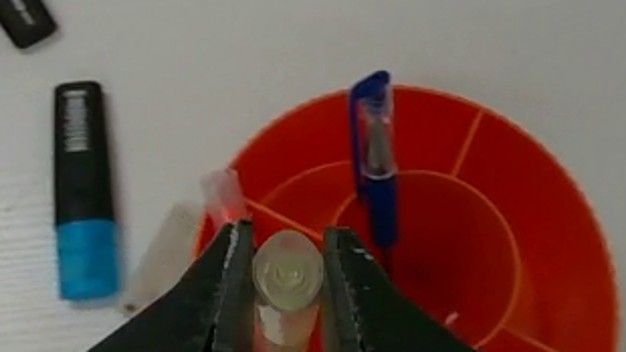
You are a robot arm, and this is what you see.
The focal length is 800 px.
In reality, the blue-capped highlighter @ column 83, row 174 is 2.5 cm wide.
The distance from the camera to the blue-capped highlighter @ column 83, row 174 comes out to 36.1 cm.
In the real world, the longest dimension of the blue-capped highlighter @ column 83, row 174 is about 10.2 cm.
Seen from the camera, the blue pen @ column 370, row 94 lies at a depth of 22.7 cm.
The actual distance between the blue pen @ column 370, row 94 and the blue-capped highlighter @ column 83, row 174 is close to 18.0 cm.
